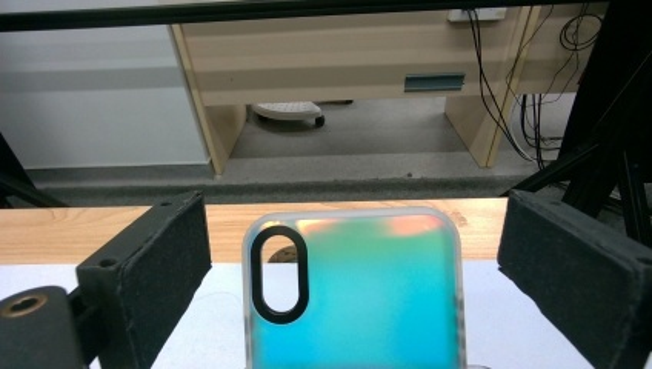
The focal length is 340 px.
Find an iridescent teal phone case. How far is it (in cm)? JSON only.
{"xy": [374, 317], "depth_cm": 11.2}
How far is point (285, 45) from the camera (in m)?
1.166
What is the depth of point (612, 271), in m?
0.064
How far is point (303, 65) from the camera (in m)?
1.208
